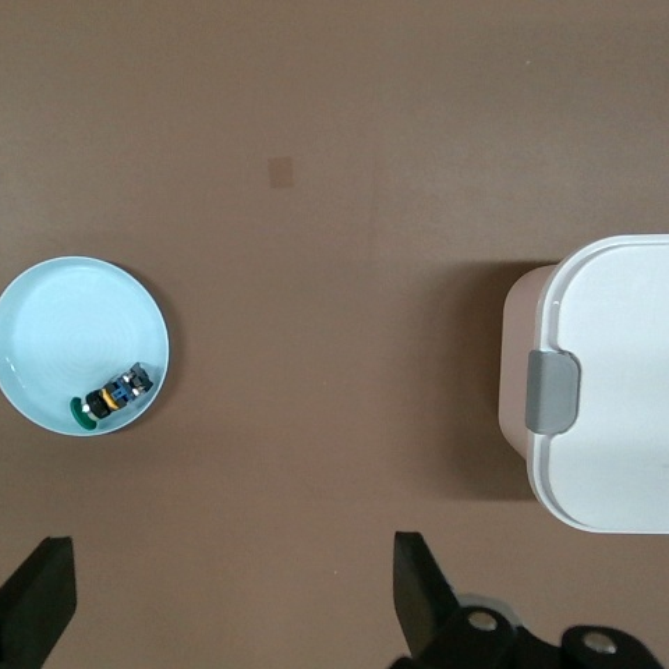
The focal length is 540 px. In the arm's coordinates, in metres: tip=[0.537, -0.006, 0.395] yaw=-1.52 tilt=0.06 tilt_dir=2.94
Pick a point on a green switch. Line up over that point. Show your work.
Green switch: pixel (109, 400)
Spot straight below the gripper: (268, 344)
Gap right in the image ≈ -0.158 m
Gap up in the image ≈ -0.048 m
Image right, in the arm's axes = (cos(yaw), sin(yaw)) = (cos(-1.52), sin(-1.52)) = (0.051, -0.999)
Image up, in the arm's axes = (-sin(yaw), cos(yaw)) = (0.999, 0.051)
Move = gap right × image right + gap up × image up = -0.158 × (0.051, -0.999) + (-0.048) × (0.999, 0.051) = (-0.056, 0.155) m
Goal = tip + move = (0.537, -0.006) + (-0.056, 0.155) = (0.481, 0.149) m
Length of the move = √((-0.056)² + 0.155²) = 0.165 m
Lined up before the move (within 0.02 m)? 0.165 ≥ 0.02, so no
